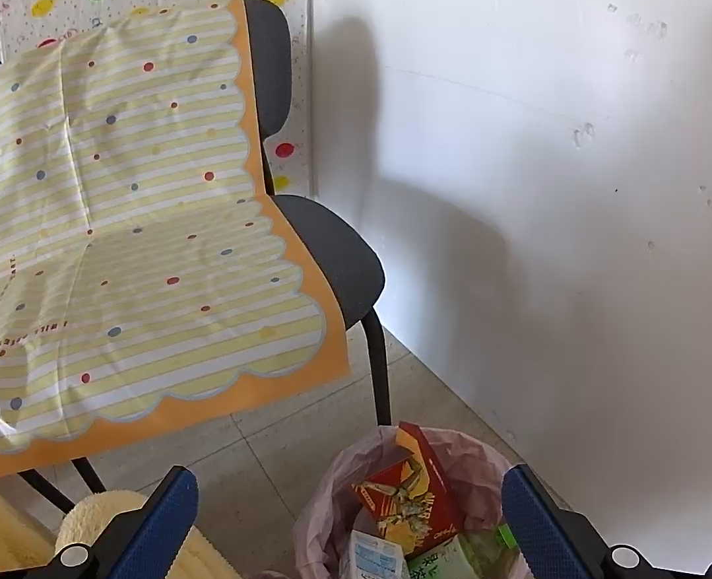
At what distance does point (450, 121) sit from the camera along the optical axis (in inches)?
25.81

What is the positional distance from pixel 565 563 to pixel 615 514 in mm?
755

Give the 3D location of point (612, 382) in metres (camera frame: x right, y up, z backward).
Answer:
(0.406, -0.129, -0.535)

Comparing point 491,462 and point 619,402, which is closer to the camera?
point 491,462

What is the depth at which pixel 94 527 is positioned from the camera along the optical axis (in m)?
0.211

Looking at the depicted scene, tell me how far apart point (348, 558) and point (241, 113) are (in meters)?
0.632

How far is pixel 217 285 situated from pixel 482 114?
0.483 metres

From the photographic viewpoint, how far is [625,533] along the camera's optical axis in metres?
0.541

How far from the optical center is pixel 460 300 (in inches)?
31.24

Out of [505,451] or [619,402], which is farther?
[505,451]

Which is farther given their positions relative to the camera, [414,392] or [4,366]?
[414,392]

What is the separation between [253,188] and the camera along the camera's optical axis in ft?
2.118

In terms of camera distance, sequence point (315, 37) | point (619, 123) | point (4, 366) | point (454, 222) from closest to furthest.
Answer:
1. point (4, 366)
2. point (619, 123)
3. point (454, 222)
4. point (315, 37)

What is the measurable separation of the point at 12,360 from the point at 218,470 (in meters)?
0.515

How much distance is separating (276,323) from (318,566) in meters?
0.262

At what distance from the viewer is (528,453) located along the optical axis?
2.433ft

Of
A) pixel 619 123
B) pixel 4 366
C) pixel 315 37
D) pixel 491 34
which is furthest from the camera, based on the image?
pixel 315 37

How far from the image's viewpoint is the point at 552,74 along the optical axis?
0.464 meters

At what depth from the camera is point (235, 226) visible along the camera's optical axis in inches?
21.80

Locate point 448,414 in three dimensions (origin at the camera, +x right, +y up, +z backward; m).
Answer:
(0.209, -0.276, -0.859)

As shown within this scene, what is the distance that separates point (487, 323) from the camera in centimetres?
74.8

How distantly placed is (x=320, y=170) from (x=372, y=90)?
33.0cm

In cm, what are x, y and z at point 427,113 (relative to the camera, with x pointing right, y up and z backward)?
(13.0, 32.9, -69.4)
